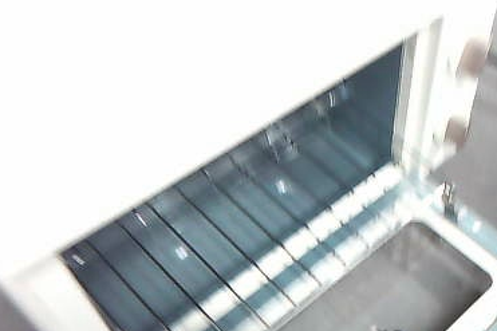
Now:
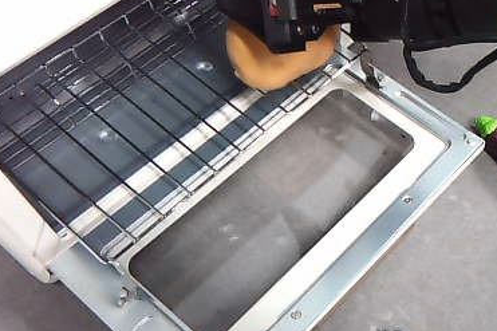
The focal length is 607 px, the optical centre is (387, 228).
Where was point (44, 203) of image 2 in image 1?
[118, 324]
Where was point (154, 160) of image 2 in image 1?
[230, 284]
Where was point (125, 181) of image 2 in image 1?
[199, 305]
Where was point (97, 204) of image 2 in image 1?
[170, 328]
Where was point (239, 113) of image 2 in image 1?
[315, 239]
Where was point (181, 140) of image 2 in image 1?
[257, 263]
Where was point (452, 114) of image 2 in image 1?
out of view
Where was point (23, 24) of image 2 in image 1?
[137, 171]
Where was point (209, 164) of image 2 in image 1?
[284, 291]
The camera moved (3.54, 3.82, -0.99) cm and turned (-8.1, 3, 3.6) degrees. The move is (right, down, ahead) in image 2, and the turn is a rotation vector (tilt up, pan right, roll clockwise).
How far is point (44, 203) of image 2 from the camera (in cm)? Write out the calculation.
In image 1: (118, 324)
Lens distortion: small
Corrected for the turn = (118, 324) rotated by (8.1, -3, -3.6) degrees = (87, 257)
Shift in y = 257 - 203 = 54 px
Pixels from centre = 257 - 228 = 29 px
Depth = (focal length * move down - pixels from centre * move ahead) / shift = (607 * 3.82 - 29 * (-0.99)) / 54 = (2318.74 - (-28.71)) / 54 = 2347.45 / 54 = 43.5 cm
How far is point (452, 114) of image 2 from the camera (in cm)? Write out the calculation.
In image 1: out of view, so can't triangulate
Depth ~ 55.6 cm
